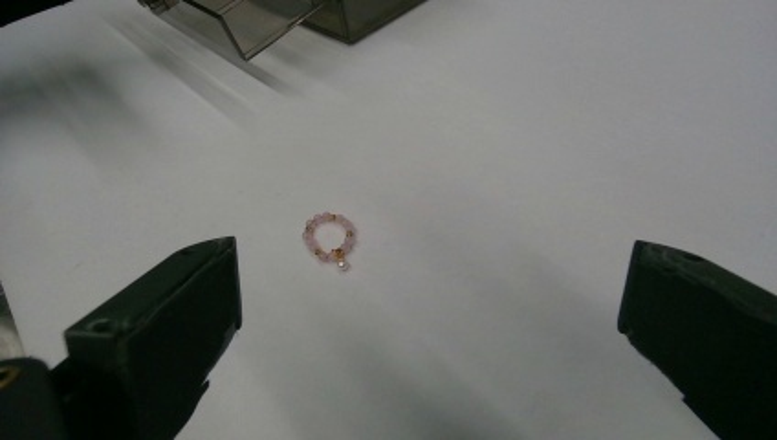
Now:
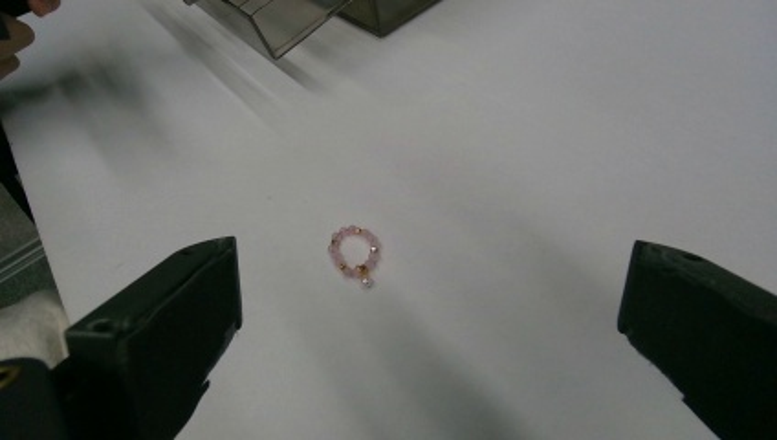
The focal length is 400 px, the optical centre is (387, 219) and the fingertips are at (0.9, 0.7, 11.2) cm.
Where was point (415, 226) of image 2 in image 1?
[390, 211]
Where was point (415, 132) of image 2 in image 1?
[388, 127]
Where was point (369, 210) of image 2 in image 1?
[343, 198]
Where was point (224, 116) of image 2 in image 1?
[193, 119]
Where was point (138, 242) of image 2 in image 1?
[100, 242]
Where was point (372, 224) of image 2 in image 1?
[347, 210]
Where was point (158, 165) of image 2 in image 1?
[123, 166]
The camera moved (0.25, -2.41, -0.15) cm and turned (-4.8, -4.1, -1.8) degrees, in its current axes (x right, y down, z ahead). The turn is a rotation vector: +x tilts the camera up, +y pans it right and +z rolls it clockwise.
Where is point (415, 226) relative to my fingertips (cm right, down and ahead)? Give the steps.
In image 1: (390, 211)
Lens distortion: small
Corrected for the turn = (390, 211) rotated by (4.8, 4.1, 1.8) degrees = (420, 178)
Disparity in y = 178 - 226 = -48 px
Pixels from centre = 178 - 219 = -41 px
Depth = (focal length * move down - pixels from centre * move ahead) / disparity = (400 * (-2.41) - (-41) * (-0.15)) / (-48) = (-964 - 6.15) / (-48) = -970.15 / (-48) = 20.2 cm
Right of the camera = (x - centre x) * depth / focal length = (415 - 387) * 20.2 / 400 = 1.4 cm
Down from the camera = (y - centre y) * depth / focal length = (226 - 219) * 20.2 / 400 = 0.4 cm
From the fingertips = (right, down, depth) - fingertips = (1.4, 0.4, 20.2) - (0.9, 0.7, 11.2) = (0.5, -0.3, 9.0) cm
Between the fingers? no
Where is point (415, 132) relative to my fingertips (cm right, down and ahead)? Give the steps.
In image 1: (388, 127)
Lens distortion: small
Corrected for the turn = (388, 127) rotated by (4.8, 4.1, 1.8) degrees = (421, 91)
Disparity in y = 91 - 132 = -41 px
Pixels from centre = 91 - 219 = -128 px
Depth = (focal length * move down - pixels from centre * move ahead) / disparity = (400 * (-2.41) - (-128) * (-0.15)) / (-41) = (-964 - 19.2) / (-41) = -983.2 / (-41) = 24.0 cm
Right of the camera = (x - centre x) * depth / focal length = (415 - 387) * 24.0 / 400 = 1.7 cm
Down from the camera = (y - centre y) * depth / focal length = (132 - 219) * 24.0 / 400 = -5.2 cm
From the fingertips = (right, down, depth) - fingertips = (1.7, -5.2, 24.0) - (0.9, 0.7, 11.2) = (0.8, -5.9, 12.8) cm
Between the fingers? no
